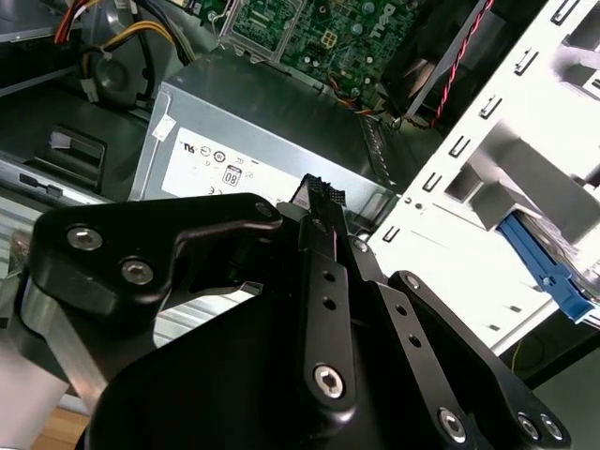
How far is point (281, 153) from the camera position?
204 mm

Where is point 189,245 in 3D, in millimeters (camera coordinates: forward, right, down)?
(89, -26, 5)

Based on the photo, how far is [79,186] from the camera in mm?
217

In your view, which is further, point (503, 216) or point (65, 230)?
point (503, 216)

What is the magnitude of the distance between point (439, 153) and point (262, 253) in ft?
0.39

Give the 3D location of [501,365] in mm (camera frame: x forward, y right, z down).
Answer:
(93, 51, 36)

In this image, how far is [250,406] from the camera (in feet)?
0.20

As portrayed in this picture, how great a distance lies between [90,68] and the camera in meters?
0.32

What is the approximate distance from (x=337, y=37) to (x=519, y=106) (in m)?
0.18

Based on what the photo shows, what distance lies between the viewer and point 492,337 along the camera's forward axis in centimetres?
50.4

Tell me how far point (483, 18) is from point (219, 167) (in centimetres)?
14.7

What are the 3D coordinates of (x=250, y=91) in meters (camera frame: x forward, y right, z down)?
(0.235, -0.030, -0.084)

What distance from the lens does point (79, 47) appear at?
307mm

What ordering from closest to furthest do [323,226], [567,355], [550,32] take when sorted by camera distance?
[323,226] → [550,32] → [567,355]

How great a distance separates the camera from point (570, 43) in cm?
28.3

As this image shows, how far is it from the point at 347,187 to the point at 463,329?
0.402 ft

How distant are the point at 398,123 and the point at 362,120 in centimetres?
3.1

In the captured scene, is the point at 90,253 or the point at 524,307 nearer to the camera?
the point at 90,253

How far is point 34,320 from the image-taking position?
0.239ft

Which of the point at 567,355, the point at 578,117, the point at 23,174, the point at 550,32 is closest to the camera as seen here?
the point at 550,32

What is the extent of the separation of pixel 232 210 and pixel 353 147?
157 millimetres

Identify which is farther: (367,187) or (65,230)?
(367,187)

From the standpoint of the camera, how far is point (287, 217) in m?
0.12
